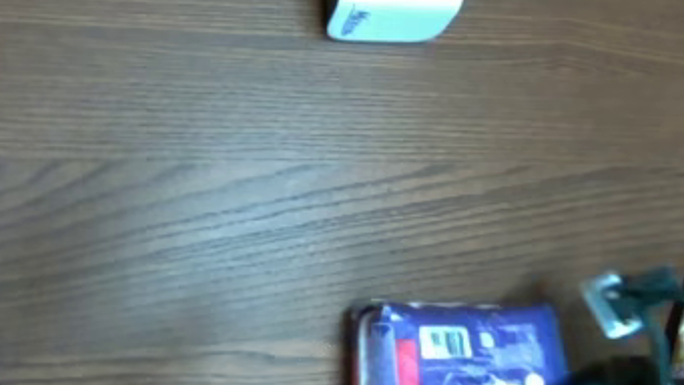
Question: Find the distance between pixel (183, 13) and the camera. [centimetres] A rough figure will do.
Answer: About 45 cm

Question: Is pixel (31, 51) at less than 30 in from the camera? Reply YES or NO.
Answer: YES

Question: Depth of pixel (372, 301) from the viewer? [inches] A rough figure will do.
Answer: About 18 in

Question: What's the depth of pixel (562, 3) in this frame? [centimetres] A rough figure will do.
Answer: About 54 cm

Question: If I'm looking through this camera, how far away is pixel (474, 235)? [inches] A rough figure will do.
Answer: About 19 in

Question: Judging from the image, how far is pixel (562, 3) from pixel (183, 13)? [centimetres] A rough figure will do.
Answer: About 31 cm

